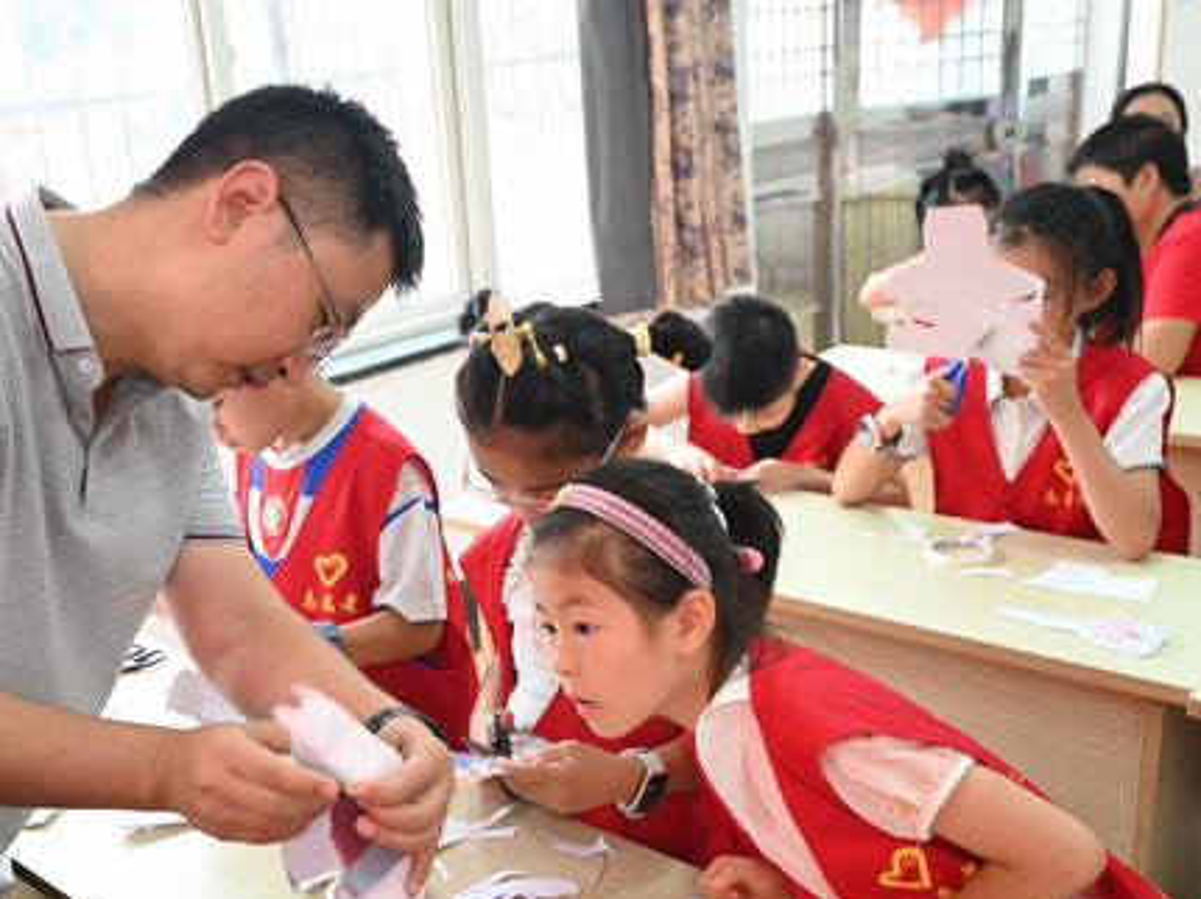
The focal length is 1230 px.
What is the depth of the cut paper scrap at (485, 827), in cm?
150.2
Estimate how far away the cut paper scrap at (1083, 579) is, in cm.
207.2
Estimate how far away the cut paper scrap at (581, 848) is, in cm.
143.6
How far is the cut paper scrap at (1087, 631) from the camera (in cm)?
188.4
